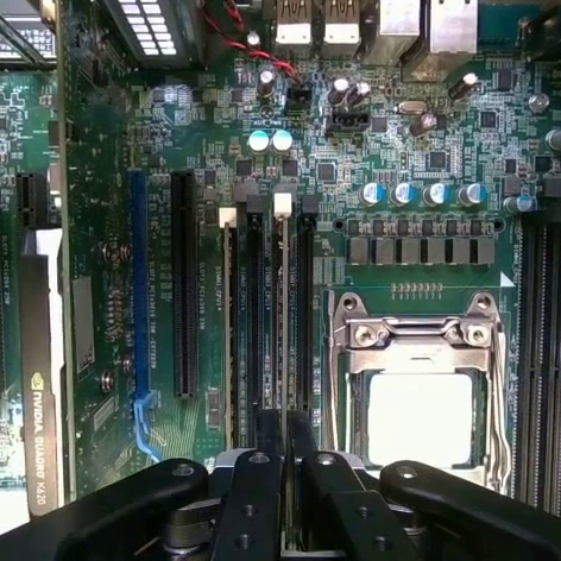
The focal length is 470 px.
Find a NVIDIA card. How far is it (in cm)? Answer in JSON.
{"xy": [43, 382], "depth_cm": 12.5}
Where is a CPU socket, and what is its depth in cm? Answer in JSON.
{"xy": [421, 407], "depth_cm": 19.0}
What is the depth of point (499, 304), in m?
0.194
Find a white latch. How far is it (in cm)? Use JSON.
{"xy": [281, 205], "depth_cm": 17.3}
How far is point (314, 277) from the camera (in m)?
0.193
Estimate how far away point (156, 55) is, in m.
0.175
